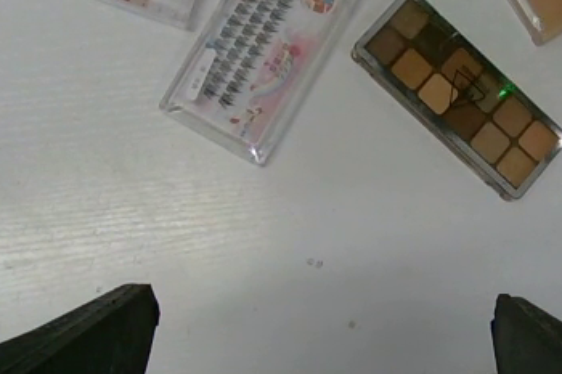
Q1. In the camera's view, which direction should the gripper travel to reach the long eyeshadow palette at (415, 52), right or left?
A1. Right.

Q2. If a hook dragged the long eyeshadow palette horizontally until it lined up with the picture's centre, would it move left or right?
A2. Left.

